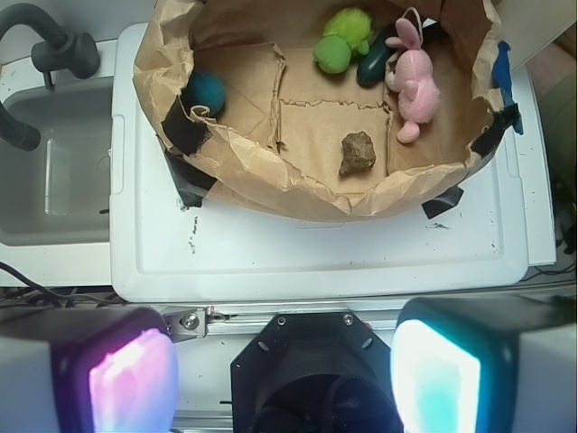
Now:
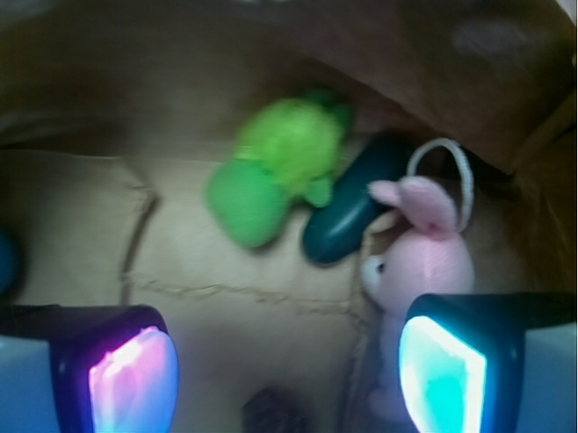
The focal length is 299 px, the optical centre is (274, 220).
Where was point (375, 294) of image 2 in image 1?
[393, 85]
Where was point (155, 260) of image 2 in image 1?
[290, 92]
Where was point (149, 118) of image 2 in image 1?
[278, 29]
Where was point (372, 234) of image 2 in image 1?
[389, 64]
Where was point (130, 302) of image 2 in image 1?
[281, 111]
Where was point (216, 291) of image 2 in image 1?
[320, 102]
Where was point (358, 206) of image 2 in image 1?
[381, 52]
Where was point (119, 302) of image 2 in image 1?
[276, 111]
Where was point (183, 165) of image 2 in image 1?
[295, 50]
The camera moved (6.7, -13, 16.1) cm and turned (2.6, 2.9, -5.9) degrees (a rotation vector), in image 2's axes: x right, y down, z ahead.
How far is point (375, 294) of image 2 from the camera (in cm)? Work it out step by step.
In image 1: (393, 85)
Lens distortion: small
Without the rotation = (393, 85) rotated by (-2.6, -2.9, 5.9) degrees = (386, 115)
Shift in y = 115 - 294 = -179 px
Pixels from centre = 115 - 220 = -105 px
Depth = (focal length * move down - pixels from centre * move ahead) / shift = (299 * (-13) - (-105) * 16.1) / (-179) = (-3887 - (-1690.5)) / (-179) = -2196.5 / (-179) = 12.3 cm
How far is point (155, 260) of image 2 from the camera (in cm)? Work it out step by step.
In image 1: (290, 92)
Lens distortion: small
Without the rotation = (290, 92) rotated by (-2.6, -2.9, 5.9) degrees = (287, 110)
Shift in y = 110 - 260 = -150 px
Pixels from centre = 110 - 220 = -110 px
Depth = (focal length * move down - pixels from centre * move ahead) / shift = (299 * (-13) - (-110) * 16.1) / (-150) = (-3887 - (-1771)) / (-150) = -2116 / (-150) = 14.1 cm
